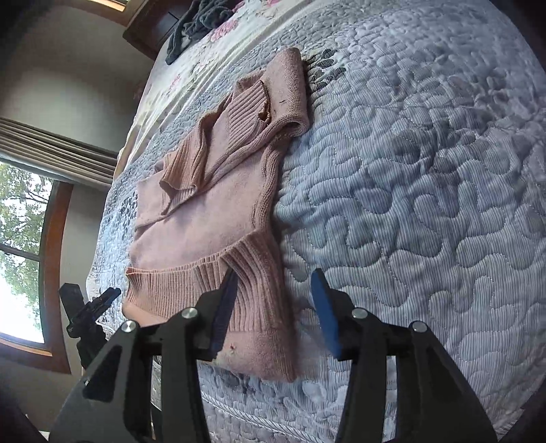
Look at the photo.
[request] Work out how far pixel 338,258 is from the camera's viewpoint. Use millimetres. Number only.
[reply] 145
[request] Tell me the distance from the viewpoint to pixel 211,171. Use millimetres. Number only.
[reply] 284
[request] Pixel 214,255 is how far from the camera (millimetres)? Number only.
[reply] 229
[request] need distance pixel 325,297 to pixel 214,255
Use millimetres. Number only.
[reply] 164
[request] What's the distance from my viewpoint to pixel 281,190 (millimetres)? Number only.
[reply] 191
[request] Camera-to-pixel 259,389 range (millimetres)? Number only.
[reply] 174
[request] From the camera, how far is pixel 372,288 (millimetres)? Number only.
[reply] 129
[request] Could you estimate how far pixel 325,297 is from the camera (millimetres)? Number only.
[reply] 93
